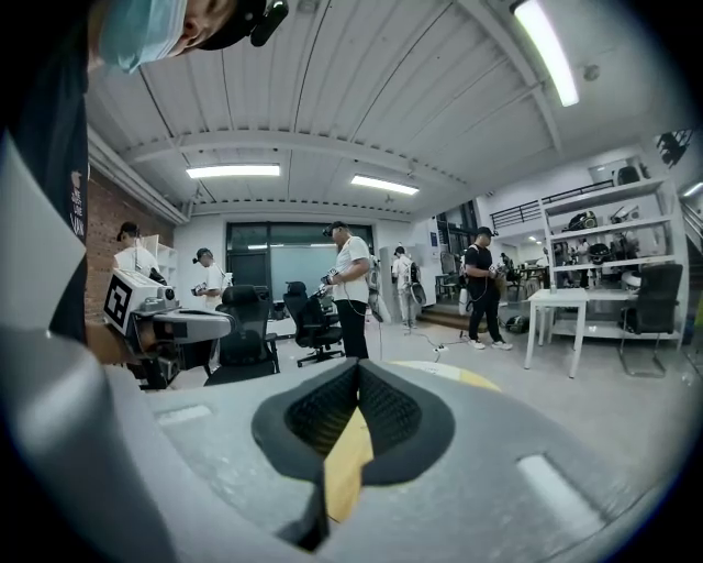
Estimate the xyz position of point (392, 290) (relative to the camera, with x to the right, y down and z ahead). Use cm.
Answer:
(86.3, 28.0, 379.5)

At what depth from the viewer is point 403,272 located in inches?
132.79

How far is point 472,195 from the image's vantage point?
9.617 feet

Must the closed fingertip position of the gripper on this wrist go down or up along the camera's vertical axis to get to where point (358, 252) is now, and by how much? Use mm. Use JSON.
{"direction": "up", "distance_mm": 295}

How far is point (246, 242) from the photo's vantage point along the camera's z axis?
337.2 centimetres

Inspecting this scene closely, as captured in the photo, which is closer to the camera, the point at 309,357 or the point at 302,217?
the point at 309,357

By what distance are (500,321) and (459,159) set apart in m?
3.050

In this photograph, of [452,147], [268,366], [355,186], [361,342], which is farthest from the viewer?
[355,186]

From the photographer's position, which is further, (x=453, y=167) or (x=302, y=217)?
(x=302, y=217)

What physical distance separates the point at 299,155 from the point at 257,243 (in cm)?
225.1

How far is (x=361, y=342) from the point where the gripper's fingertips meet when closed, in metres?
1.524

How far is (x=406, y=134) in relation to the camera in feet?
5.702

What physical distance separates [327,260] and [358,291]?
8.813 feet

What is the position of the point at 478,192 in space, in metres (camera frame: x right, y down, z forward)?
(2.611, -1.826, 2.829)

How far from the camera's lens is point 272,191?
2.898m

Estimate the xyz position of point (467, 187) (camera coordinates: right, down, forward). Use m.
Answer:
(2.407, -1.967, 2.918)

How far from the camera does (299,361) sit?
6.645 ft

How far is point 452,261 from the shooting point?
496.9cm

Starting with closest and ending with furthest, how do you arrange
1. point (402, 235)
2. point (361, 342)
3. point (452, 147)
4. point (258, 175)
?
point (361, 342) < point (452, 147) < point (258, 175) < point (402, 235)

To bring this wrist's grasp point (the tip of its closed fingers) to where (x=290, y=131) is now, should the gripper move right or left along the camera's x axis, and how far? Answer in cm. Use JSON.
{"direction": "left", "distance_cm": 78.4}

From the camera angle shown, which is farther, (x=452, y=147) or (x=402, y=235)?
(x=402, y=235)

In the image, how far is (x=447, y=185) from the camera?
267.7 centimetres

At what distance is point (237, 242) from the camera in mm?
3294

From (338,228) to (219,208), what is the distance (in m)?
3.189

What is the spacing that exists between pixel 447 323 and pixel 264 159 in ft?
14.348

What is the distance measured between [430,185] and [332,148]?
2232 mm

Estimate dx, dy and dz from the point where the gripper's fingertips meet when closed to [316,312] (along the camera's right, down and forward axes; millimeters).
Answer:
(-468, 366, 1884)
